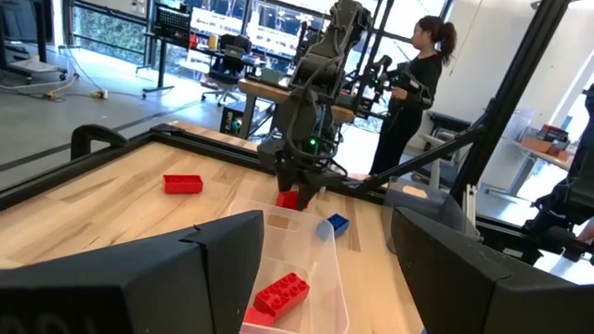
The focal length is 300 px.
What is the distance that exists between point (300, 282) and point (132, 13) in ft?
16.362

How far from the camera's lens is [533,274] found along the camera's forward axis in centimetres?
6.1

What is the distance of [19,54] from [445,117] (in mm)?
5208

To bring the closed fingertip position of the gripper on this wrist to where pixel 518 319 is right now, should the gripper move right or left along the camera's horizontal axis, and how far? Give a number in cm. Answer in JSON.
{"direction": "right", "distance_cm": 2.9}

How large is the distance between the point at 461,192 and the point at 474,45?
391.8 centimetres

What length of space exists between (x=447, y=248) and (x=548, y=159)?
4.097 metres

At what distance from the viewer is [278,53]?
4040mm

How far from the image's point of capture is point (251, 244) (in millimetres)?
90

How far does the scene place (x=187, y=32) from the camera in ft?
12.411

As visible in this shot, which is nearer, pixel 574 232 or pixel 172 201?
pixel 172 201

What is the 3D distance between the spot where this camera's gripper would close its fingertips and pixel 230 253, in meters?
0.045

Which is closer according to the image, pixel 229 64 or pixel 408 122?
pixel 408 122

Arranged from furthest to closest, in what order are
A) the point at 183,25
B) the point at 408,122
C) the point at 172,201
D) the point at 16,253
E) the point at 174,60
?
1. the point at 174,60
2. the point at 183,25
3. the point at 408,122
4. the point at 172,201
5. the point at 16,253

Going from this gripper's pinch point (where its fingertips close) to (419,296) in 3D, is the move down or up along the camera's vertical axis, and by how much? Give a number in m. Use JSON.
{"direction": "down", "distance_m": 0.018}

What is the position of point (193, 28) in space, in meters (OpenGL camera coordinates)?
(-1.380, 1.835, -3.866)

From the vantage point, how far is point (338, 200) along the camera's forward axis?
2.243 ft

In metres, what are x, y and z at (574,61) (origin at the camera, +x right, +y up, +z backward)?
(3.094, 1.219, -3.353)

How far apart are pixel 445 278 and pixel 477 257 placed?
1.0 centimetres

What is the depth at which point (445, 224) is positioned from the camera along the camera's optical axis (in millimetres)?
616

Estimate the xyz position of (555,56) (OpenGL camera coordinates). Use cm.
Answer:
(288.9, 128.9, -336.5)

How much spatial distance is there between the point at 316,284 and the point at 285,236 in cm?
11.3

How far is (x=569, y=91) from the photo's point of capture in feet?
11.258

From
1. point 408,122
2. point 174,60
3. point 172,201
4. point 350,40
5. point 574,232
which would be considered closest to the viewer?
point 172,201

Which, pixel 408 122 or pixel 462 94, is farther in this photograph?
pixel 462 94

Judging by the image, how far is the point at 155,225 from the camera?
0.439 m

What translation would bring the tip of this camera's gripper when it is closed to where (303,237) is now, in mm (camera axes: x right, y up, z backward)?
(-4, -83, -350)

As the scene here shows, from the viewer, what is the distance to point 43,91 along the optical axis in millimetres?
3100
